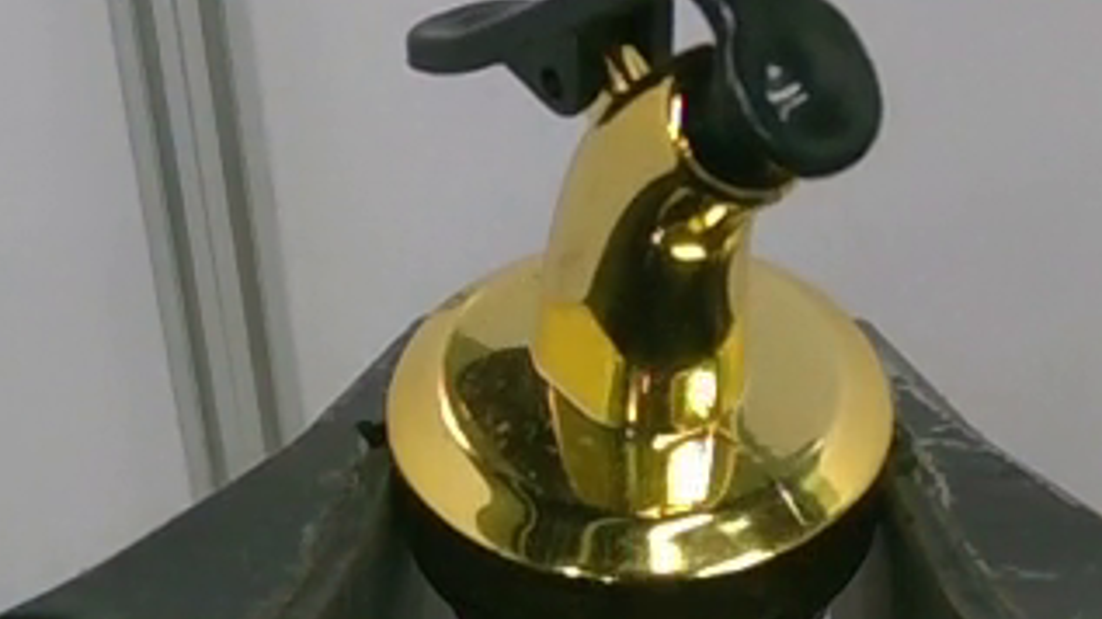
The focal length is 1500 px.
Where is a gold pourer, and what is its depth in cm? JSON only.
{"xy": [634, 405], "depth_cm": 10.5}
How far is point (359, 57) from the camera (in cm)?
46.5
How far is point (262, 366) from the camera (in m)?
0.518
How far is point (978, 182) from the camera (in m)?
0.386
